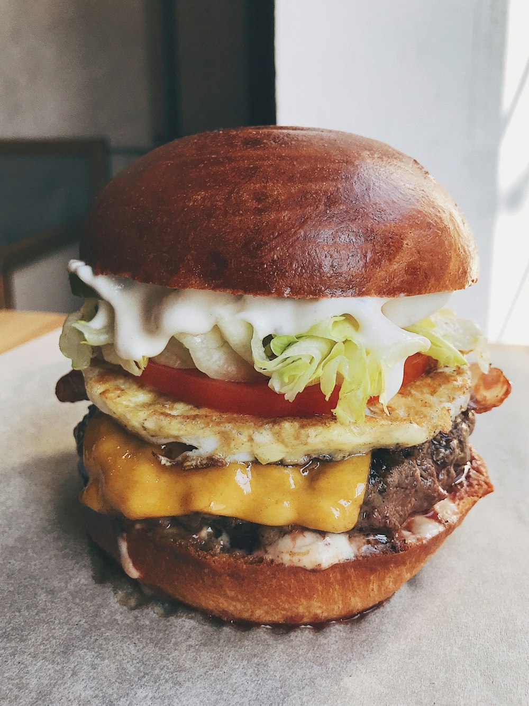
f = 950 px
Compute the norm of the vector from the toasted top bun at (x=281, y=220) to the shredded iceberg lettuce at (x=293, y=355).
Approximately 3.4 centimetres
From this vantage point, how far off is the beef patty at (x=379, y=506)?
Approximately 25.6 centimetres
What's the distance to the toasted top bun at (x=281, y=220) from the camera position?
Approximately 23.4 centimetres
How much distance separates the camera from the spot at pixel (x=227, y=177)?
Approximately 24.4 centimetres
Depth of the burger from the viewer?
Approximately 23.8 centimetres
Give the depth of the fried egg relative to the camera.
Approximately 24.5 centimetres
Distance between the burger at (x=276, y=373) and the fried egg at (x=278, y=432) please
Approximately 1.7 centimetres
